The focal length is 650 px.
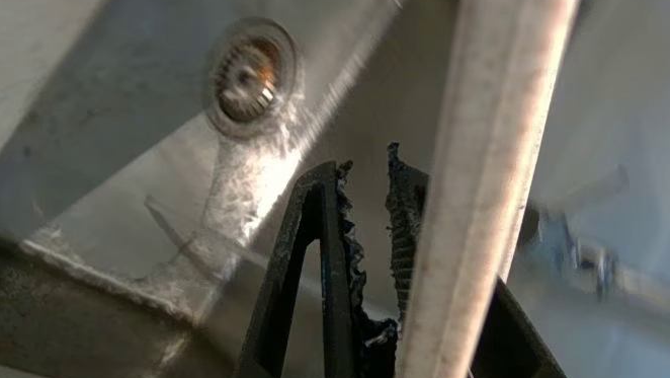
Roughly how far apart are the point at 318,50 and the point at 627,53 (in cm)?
32.9

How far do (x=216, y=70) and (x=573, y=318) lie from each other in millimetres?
411

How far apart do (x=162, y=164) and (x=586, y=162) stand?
0.42 meters

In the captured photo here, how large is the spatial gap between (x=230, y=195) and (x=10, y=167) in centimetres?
23.0

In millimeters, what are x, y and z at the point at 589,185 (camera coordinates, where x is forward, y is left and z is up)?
(664, -253, 3)

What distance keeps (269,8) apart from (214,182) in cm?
17.8

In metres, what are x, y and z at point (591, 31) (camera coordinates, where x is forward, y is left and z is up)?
(0.649, -0.248, 0.154)

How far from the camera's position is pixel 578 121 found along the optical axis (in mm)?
684

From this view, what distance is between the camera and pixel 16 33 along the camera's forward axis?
9.45 inches

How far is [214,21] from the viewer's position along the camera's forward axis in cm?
58.3

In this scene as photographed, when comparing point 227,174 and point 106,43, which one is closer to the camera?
point 106,43

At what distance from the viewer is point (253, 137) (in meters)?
0.66

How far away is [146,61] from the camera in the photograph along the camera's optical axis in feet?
1.79

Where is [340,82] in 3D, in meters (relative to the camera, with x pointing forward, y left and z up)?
(0.718, -0.003, 0.117)

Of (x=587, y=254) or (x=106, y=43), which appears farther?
(x=587, y=254)

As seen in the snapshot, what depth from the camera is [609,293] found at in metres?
0.62

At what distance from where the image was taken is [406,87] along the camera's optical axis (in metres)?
0.69

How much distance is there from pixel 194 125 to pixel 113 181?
0.306 ft

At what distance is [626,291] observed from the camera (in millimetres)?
608

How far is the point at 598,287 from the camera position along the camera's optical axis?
62.2 cm

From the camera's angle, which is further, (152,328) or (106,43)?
(152,328)
